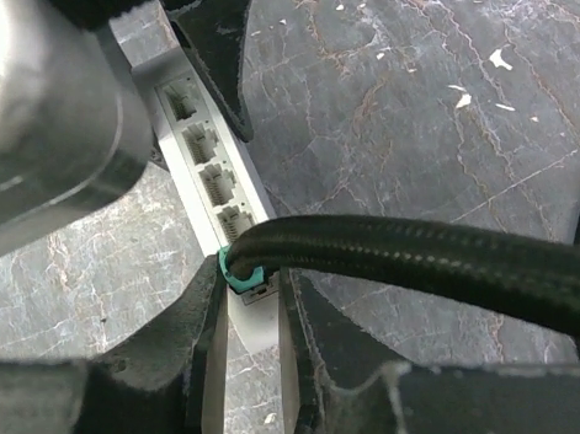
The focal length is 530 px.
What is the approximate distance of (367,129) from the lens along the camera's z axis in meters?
0.238

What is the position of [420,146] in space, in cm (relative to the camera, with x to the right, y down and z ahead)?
(5.7, -3.1, 23.5)

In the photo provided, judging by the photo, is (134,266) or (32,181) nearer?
(32,181)

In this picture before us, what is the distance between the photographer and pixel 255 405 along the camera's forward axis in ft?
0.715

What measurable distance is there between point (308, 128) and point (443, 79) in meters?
0.064

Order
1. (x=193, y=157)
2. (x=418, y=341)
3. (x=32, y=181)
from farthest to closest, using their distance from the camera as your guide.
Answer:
(x=418, y=341) → (x=193, y=157) → (x=32, y=181)

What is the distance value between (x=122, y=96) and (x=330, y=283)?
0.189 metres

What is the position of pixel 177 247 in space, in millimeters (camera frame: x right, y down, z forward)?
(-50, 13, 233)

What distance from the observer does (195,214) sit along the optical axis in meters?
0.161

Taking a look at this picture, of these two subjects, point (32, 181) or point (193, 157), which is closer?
point (32, 181)

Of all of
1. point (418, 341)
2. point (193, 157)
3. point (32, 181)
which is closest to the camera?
point (32, 181)

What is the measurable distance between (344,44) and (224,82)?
0.116 m

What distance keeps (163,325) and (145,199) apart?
0.154 m

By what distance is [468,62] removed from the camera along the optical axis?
0.241 meters

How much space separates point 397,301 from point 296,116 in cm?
9.3

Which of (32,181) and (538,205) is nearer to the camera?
(32,181)

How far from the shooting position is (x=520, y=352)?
0.216 meters

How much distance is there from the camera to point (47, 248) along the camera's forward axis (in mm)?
236

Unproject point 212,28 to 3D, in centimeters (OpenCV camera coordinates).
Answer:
(-1.8, -4.4, 12.1)

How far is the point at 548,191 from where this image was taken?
0.228 metres

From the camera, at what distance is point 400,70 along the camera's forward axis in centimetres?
24.2

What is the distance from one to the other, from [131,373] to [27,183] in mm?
40

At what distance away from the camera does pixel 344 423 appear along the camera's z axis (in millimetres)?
47
